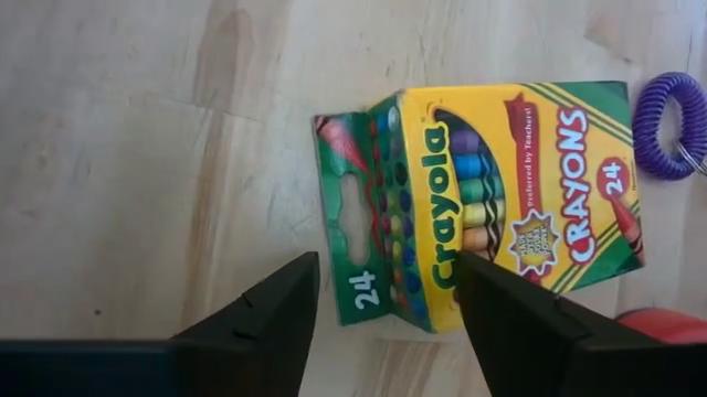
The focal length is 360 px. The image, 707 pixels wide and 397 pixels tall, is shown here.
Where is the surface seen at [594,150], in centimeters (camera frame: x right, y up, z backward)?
(7.7, 1.7, -11.5)

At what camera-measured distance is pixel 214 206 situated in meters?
0.098

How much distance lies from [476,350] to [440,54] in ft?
0.317

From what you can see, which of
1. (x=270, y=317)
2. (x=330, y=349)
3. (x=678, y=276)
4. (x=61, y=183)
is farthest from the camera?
(x=678, y=276)

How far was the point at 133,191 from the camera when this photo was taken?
9.1 cm

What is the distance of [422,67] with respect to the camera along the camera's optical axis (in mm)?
123

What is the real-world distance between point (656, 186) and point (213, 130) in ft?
0.648

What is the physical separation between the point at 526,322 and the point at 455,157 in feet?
0.154

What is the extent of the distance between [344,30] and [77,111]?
7.7cm

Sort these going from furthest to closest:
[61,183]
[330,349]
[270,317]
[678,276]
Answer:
[678,276], [330,349], [61,183], [270,317]

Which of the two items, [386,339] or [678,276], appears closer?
[386,339]

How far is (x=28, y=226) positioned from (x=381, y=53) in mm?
107

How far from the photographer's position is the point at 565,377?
59 mm

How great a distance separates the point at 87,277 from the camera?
87mm

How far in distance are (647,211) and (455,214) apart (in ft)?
0.427

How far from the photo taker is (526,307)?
7.0 centimetres

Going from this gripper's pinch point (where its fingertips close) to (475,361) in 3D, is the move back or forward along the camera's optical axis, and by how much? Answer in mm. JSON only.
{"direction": "forward", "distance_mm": 21}

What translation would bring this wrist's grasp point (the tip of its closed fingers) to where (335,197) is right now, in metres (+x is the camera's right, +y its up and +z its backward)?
(-0.017, 0.020, -0.001)

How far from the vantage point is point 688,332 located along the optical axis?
15.1 cm

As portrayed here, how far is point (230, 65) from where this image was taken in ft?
0.329

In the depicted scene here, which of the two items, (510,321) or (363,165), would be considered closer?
(510,321)

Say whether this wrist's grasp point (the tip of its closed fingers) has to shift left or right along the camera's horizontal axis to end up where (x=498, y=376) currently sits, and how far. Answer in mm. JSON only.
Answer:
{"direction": "right", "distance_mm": 22}

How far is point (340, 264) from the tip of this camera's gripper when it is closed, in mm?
15

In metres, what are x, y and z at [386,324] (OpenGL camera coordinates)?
(0.010, -0.040, -0.117)

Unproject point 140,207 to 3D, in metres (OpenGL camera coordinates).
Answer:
(-0.056, -0.001, -0.092)

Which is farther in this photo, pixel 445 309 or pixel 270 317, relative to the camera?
pixel 445 309

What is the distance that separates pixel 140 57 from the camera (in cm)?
9.2
